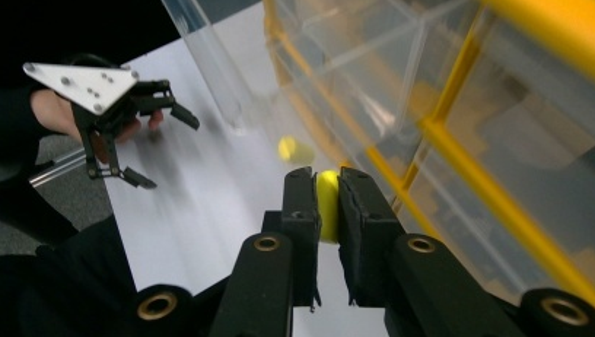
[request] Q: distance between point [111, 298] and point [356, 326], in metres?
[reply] 0.332
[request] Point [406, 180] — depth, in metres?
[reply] 0.253
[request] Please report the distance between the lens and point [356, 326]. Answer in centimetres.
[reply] 33.2
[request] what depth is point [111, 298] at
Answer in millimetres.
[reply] 429
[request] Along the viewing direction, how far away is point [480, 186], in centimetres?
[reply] 16.6
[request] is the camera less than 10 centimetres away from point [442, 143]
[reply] No.
